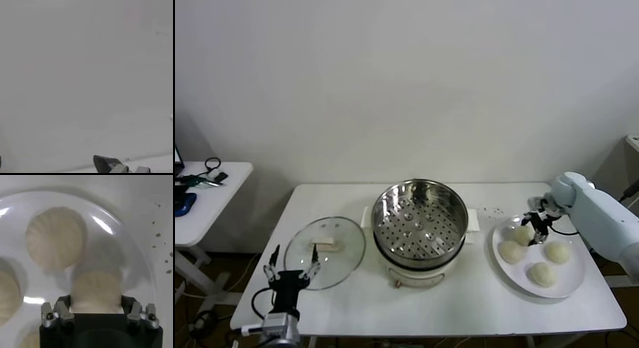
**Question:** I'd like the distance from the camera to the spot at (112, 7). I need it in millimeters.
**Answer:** 633 mm

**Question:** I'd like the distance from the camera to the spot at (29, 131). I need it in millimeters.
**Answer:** 663 mm

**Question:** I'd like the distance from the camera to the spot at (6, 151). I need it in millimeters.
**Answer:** 667 mm

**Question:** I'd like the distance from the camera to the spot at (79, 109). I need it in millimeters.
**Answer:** 659 mm

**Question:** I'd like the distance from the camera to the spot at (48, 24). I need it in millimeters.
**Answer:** 632 mm

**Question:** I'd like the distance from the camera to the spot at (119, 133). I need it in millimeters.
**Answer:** 670 mm

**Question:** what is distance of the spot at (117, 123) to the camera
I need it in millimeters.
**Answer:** 666 mm

